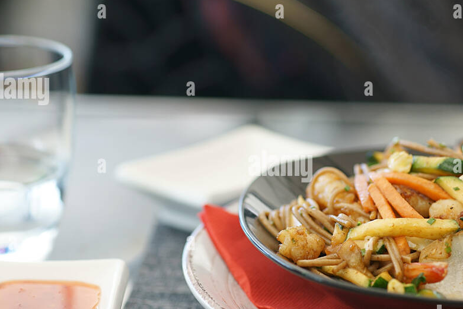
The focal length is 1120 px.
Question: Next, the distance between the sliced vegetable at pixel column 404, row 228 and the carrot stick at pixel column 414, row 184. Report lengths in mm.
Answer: 33

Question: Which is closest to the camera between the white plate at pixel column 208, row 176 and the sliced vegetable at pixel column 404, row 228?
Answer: sliced vegetable

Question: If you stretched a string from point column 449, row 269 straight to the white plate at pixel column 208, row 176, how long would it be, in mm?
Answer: 210

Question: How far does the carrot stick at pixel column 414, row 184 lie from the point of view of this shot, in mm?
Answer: 482

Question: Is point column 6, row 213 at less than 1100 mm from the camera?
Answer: Yep

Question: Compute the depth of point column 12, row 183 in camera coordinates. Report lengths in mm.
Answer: 541

